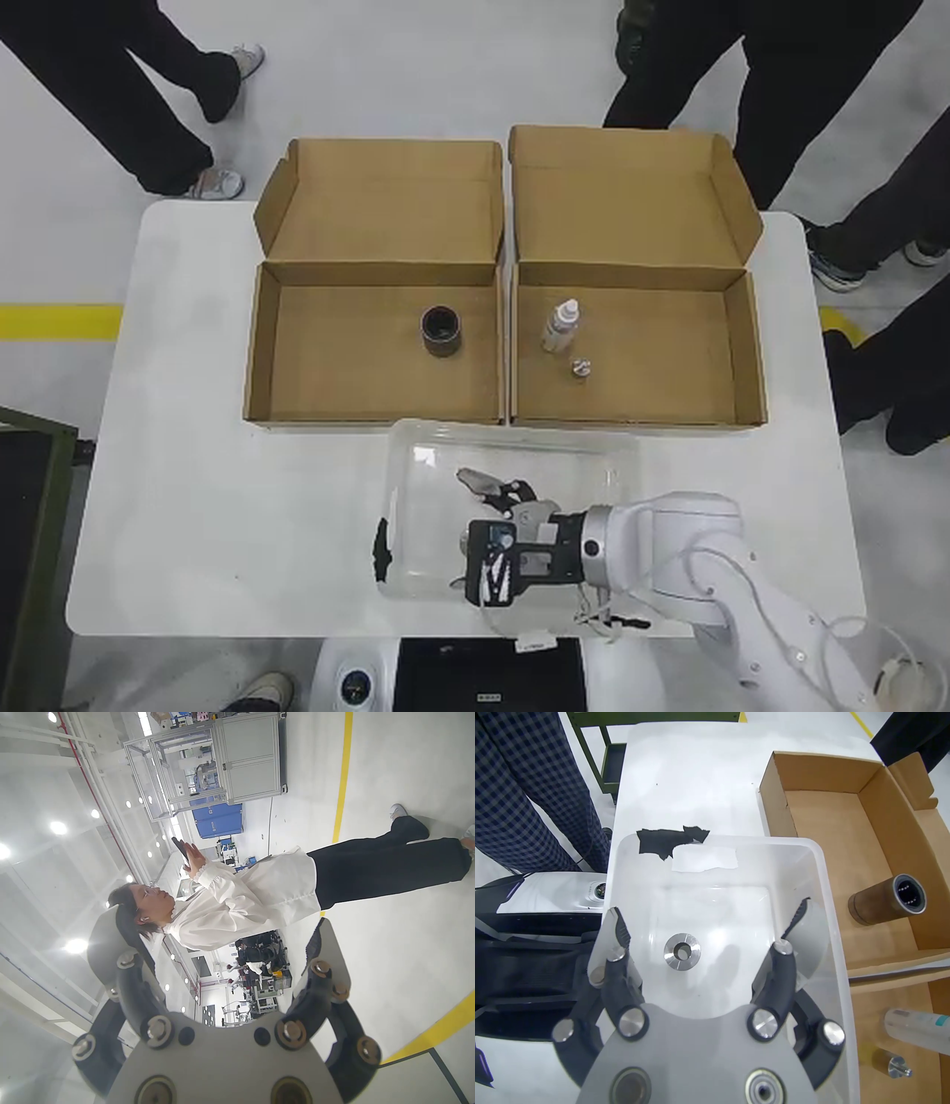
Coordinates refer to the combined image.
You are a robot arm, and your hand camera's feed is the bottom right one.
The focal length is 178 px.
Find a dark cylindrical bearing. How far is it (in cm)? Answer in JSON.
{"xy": [886, 905], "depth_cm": 19.7}
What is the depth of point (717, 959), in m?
0.228
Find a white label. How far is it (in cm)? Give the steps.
Position in the image: (705, 857)
Endpoints: (673, 858), (736, 858)
Size in the image = 736 - 673 = 63 px
True size: about 7.0 cm
Distance from the camera = focal length * true size / size in the image = 178 * 7.0 / 63 = 19.8 cm
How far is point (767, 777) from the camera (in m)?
0.278
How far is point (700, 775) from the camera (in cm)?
32.6
